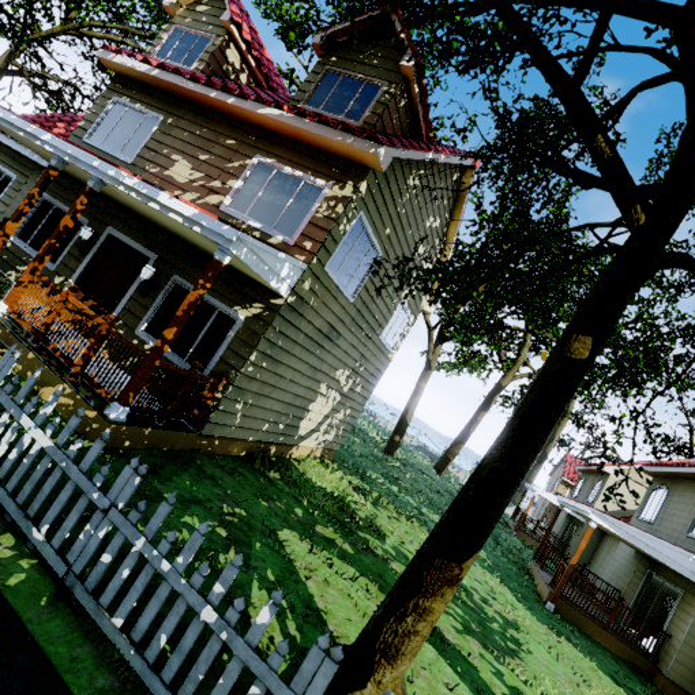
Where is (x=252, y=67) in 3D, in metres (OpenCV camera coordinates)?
(-2.49, -7.38, 11.04)

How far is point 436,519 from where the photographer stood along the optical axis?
635 inches

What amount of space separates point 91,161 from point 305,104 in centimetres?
432

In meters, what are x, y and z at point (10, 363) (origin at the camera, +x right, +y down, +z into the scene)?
(-3.36, 0.14, 4.32)

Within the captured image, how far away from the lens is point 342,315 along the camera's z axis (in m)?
10.1

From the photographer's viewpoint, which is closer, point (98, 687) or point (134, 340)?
point (98, 687)

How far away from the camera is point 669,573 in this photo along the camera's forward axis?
47.3ft

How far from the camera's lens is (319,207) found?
808 cm

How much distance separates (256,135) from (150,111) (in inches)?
128

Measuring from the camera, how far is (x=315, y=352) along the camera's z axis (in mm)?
9841

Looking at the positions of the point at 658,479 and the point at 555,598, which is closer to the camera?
the point at 555,598

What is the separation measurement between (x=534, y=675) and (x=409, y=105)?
10.6 metres

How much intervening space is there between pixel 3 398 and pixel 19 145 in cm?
1162

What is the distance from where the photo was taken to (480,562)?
1370 centimetres

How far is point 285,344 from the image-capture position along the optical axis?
8.54 meters

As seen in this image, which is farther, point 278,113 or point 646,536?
point 646,536

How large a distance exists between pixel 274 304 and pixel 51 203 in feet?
22.9

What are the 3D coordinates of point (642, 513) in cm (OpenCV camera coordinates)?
(1254, 698, 1909)

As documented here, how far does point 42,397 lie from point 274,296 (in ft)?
12.5

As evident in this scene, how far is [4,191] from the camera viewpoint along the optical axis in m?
12.4

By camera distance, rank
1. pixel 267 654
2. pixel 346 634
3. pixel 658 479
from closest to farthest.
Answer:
1. pixel 267 654
2. pixel 346 634
3. pixel 658 479

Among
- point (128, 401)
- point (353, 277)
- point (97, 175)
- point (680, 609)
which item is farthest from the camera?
point (680, 609)

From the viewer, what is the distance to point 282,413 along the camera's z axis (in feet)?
32.9
